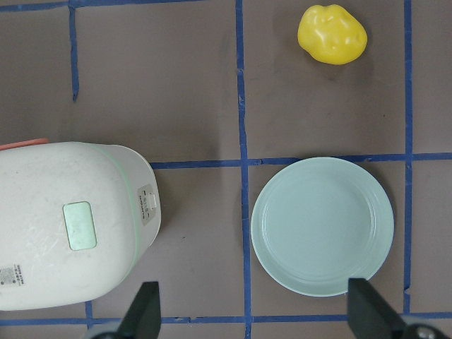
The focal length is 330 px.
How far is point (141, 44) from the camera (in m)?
0.47
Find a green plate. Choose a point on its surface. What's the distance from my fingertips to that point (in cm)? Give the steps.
Where the fingertips would meet: at (252, 290), depth ≈ 16.0 cm
Green plate: at (322, 219), depth ≈ 47.8 cm
Forward = object depth - fingertip depth = 47.8 - 16.0 = 31.8 cm
Right of the fingertips ≈ 12.4 cm
Down from the fingertips ≈ 1.6 cm
Straight-line distance = √(forward² + right² + down²) = √(31.8² + 12.4² + 1.6²) = 34.2 cm
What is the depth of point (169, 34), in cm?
47.1
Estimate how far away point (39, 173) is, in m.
0.31
